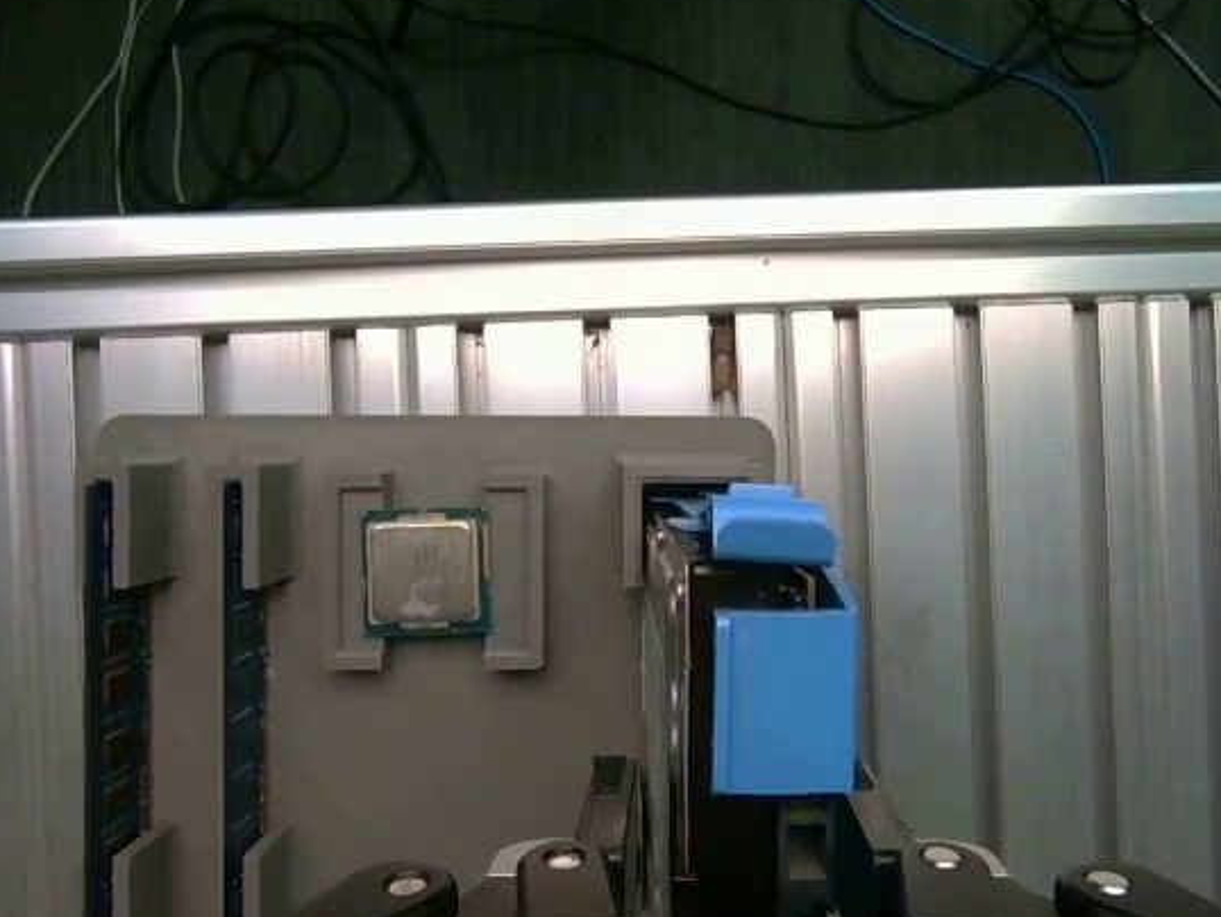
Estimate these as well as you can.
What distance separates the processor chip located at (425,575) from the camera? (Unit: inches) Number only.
10.3
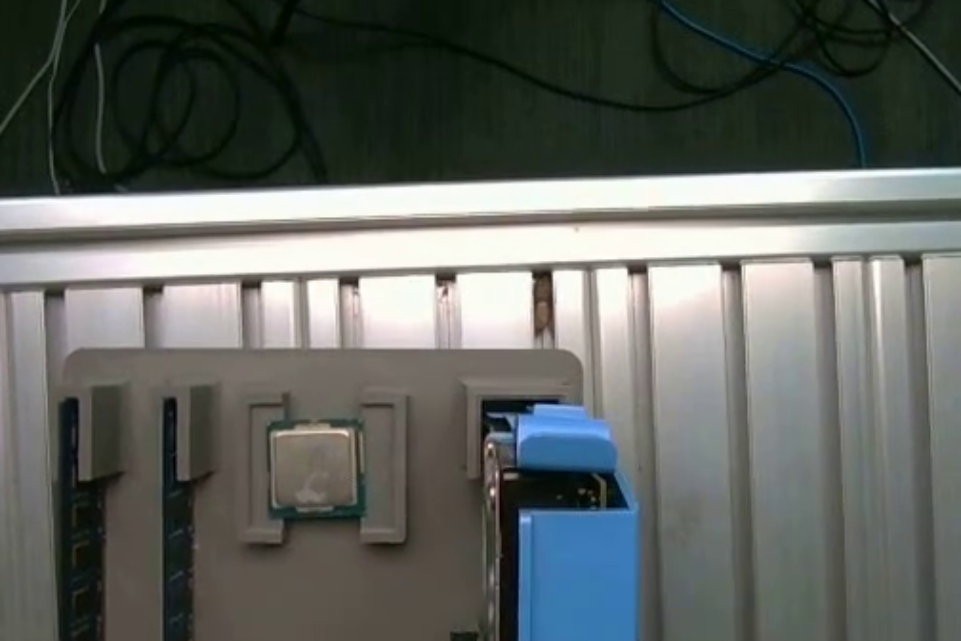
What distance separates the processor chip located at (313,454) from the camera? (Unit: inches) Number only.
11.3
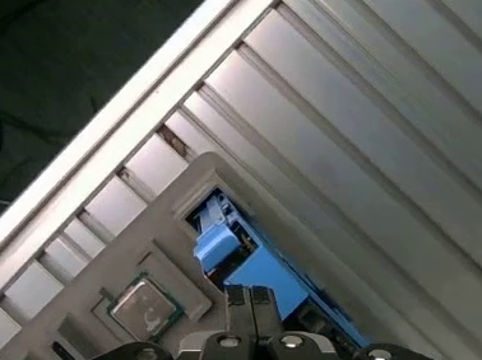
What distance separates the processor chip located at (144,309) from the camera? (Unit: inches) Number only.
12.8
